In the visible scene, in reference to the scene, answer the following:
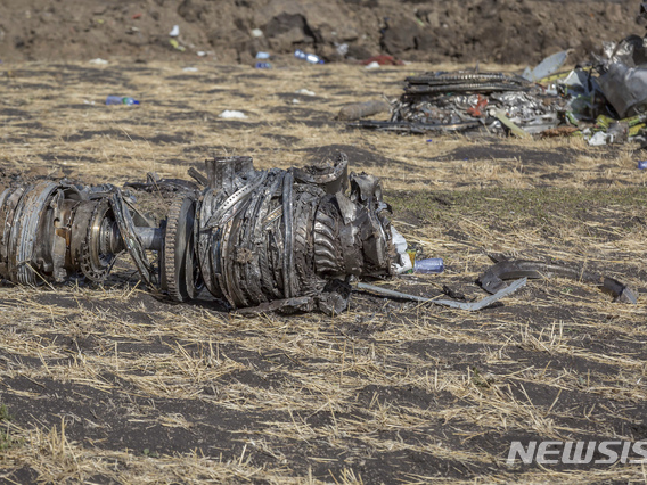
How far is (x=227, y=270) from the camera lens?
6993 millimetres

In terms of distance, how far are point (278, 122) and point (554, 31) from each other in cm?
1659

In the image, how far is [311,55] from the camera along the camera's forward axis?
110ft

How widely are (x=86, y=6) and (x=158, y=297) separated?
28203mm

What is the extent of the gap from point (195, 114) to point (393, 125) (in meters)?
3.21

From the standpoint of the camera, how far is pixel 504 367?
6.62 metres

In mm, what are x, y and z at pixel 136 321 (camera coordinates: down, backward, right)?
(403, -7251, -955)

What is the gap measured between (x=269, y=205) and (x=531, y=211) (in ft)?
15.5

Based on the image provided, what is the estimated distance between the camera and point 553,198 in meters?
12.1

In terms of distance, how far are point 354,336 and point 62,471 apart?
2564 millimetres

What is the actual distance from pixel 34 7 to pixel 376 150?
20.5 m

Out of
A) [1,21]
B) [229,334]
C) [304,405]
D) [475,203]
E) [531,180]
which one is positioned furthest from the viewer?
[1,21]

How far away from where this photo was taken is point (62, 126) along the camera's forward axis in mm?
17774

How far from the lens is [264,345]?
22.6 ft

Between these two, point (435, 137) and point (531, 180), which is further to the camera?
point (435, 137)

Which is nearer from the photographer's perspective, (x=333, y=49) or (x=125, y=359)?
(x=125, y=359)

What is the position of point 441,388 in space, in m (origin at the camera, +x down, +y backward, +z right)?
(0.63, -6.16, 0.51)

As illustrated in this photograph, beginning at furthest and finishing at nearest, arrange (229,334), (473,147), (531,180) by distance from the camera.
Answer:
1. (473,147)
2. (531,180)
3. (229,334)

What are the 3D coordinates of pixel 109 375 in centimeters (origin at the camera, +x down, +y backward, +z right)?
(58, -618, -93)

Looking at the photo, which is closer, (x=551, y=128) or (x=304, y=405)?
(x=304, y=405)

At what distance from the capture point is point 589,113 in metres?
18.7

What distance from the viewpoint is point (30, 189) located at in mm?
7536

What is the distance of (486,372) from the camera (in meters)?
6.48
